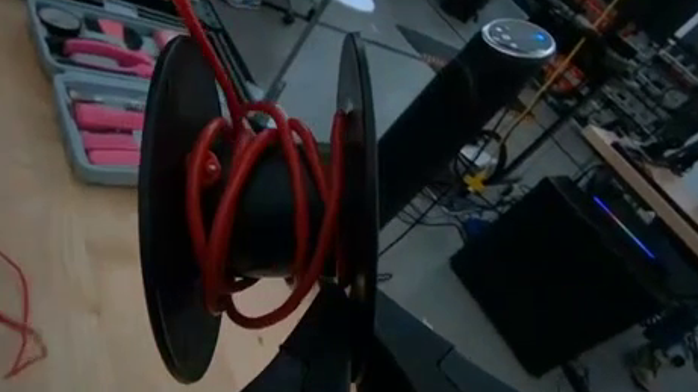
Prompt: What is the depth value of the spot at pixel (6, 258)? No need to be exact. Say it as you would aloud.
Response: Twelve inches

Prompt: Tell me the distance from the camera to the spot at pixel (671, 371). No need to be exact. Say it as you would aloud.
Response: One hundred six inches

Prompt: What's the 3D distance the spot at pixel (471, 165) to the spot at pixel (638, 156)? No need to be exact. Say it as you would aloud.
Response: Twenty-seven inches

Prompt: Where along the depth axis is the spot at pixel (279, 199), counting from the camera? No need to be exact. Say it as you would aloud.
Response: Four inches

